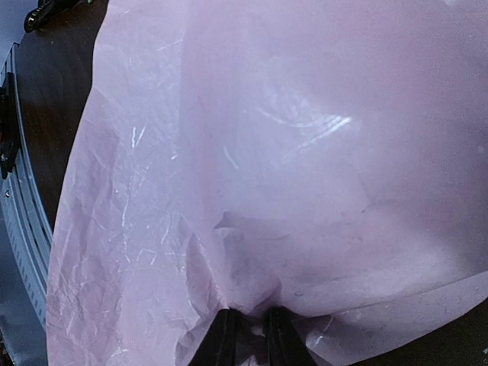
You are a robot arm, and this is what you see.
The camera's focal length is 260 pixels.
What distance lies between the pale pink crinkled wrapping paper at (x=275, y=152) and the tips of the gripper? (Unit: cm)
6.6
